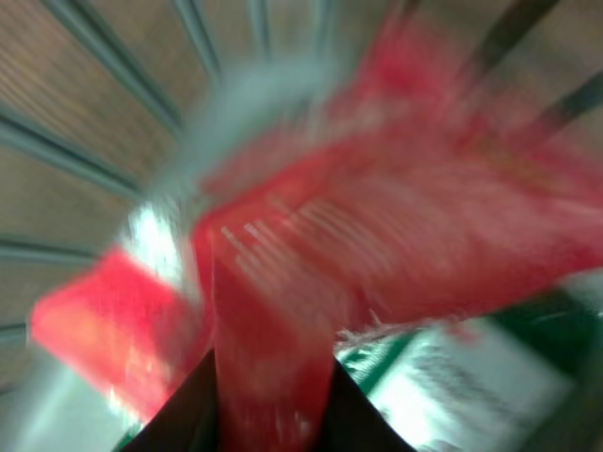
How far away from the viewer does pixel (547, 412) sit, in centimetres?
about 17.7 cm

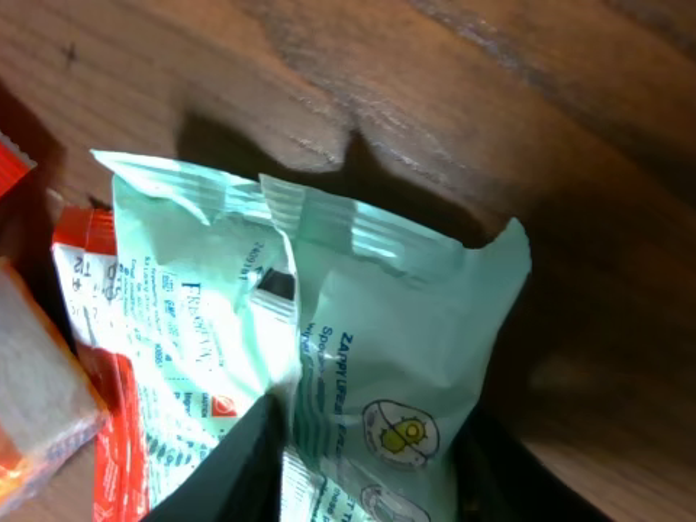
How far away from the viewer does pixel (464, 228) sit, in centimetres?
about 8.5 cm

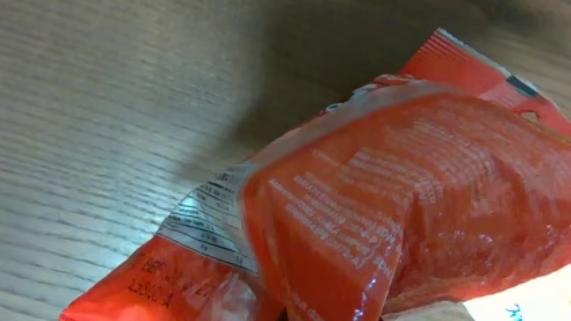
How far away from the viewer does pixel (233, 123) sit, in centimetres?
about 17.9 cm

